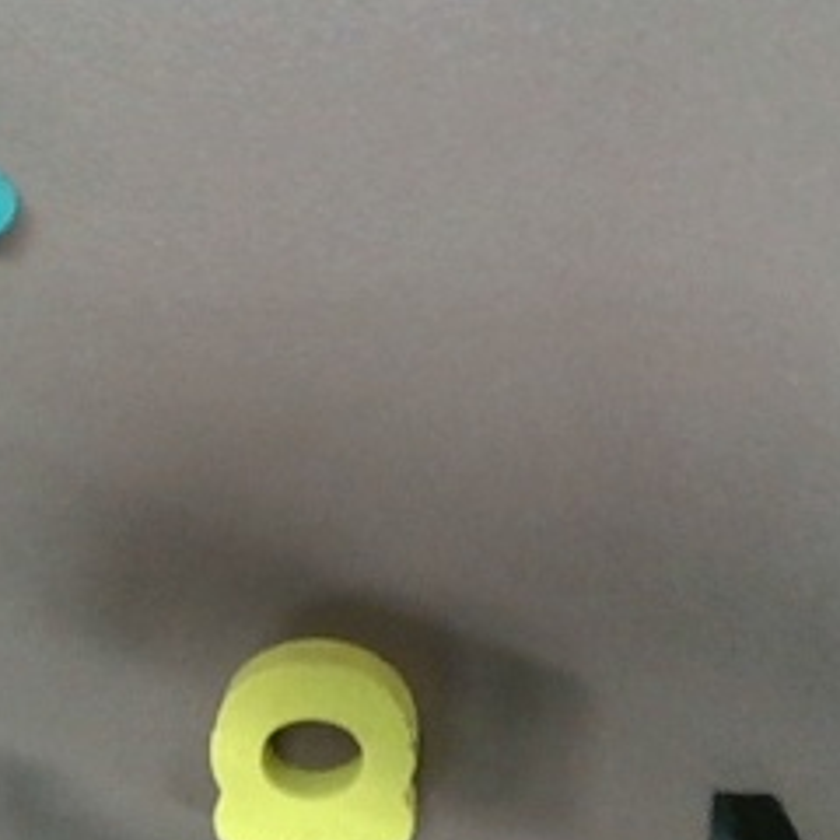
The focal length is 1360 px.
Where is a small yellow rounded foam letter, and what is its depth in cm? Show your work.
Location: (285, 806)
Endpoints: (211, 749), (414, 749)
Apparent size = 414 - 211 = 203 px
True size ~ 2.4 cm
Depth = focal length * true size / apparent size = 1360 * 2.4 / 203 = 16.1 cm
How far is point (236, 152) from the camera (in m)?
0.156
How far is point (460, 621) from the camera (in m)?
0.166
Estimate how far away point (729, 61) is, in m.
0.154
